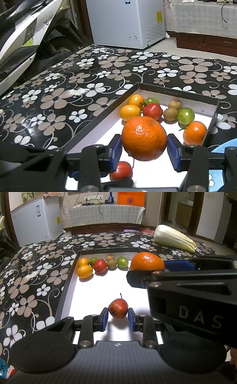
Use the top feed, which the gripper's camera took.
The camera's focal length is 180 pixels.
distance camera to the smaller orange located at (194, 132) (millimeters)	243
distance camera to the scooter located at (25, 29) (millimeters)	998
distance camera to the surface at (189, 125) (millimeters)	258
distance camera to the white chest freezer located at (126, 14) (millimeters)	1849
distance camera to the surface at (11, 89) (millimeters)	1012
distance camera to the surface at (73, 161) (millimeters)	88
